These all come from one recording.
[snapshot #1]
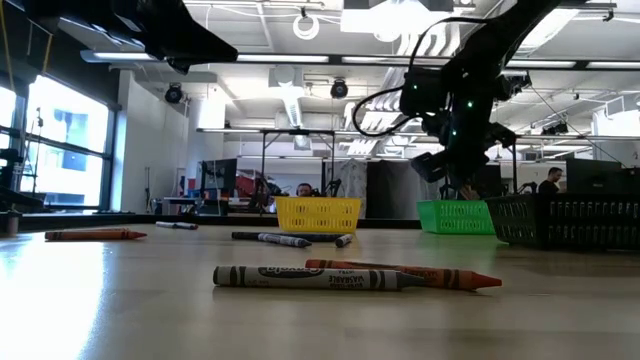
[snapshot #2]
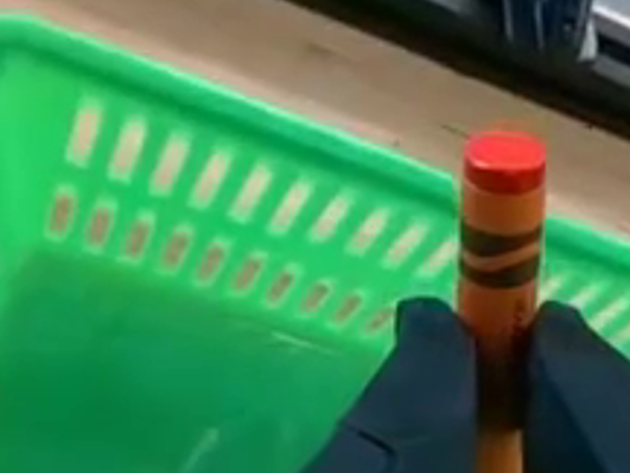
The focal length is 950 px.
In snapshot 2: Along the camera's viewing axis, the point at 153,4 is 217 mm out.
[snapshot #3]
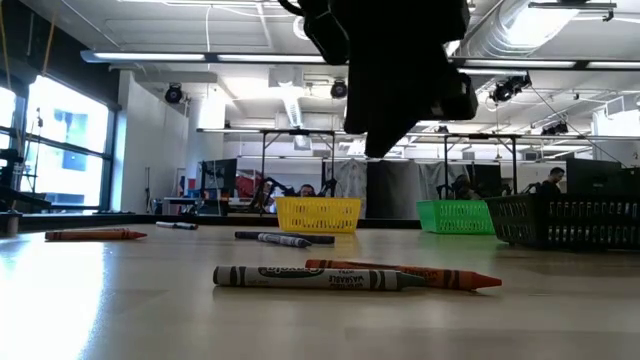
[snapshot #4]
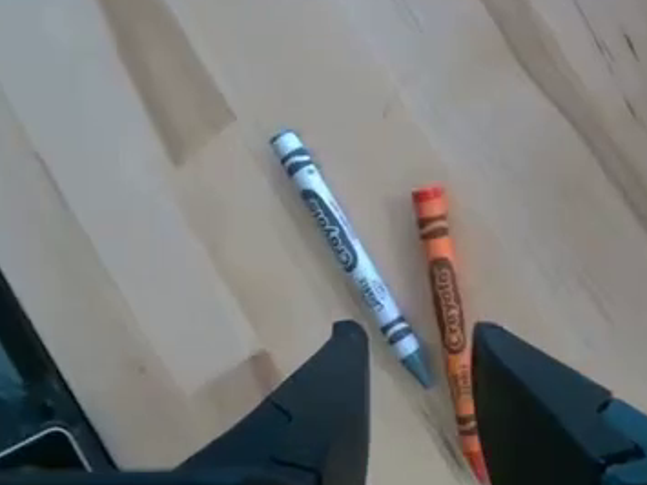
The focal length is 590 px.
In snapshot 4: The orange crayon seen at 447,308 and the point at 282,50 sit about 96 mm from each other.
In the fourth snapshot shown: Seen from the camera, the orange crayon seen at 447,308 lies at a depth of 177 mm.
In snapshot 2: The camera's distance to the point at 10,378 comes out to 175 mm.
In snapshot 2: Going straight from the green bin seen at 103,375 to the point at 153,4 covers 86 mm.
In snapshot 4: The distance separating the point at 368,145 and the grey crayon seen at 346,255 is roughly 35 mm.
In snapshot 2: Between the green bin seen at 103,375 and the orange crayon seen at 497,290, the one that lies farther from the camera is the green bin.
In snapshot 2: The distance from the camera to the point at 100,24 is 211 mm.
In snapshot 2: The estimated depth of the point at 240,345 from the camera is 190 mm.
